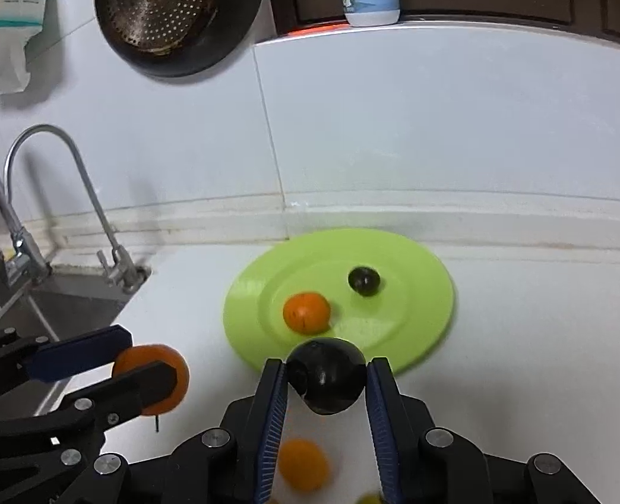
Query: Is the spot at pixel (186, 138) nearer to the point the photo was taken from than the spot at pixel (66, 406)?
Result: No.
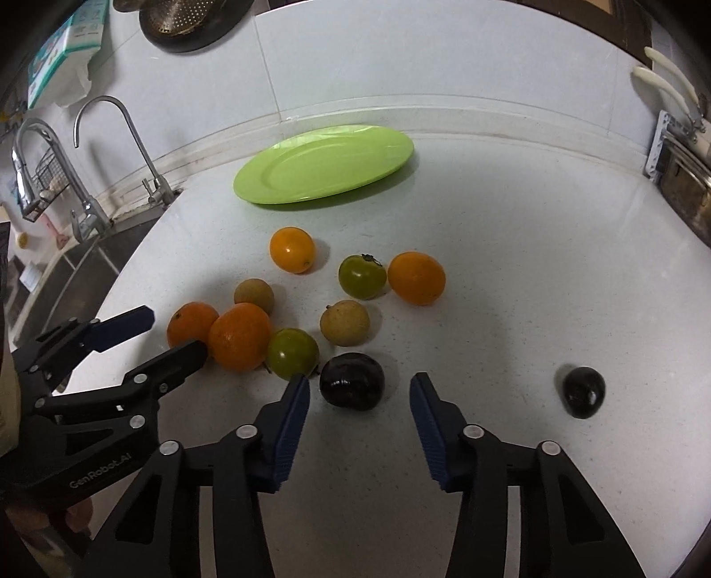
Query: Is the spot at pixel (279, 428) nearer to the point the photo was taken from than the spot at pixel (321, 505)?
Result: Yes.
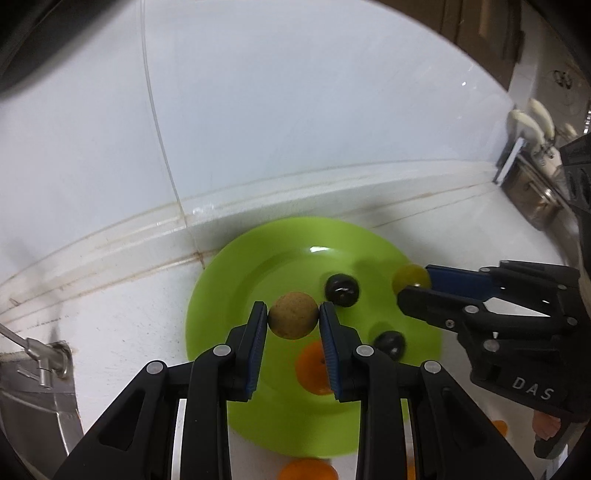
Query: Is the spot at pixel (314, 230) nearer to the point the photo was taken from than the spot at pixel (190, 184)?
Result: No.
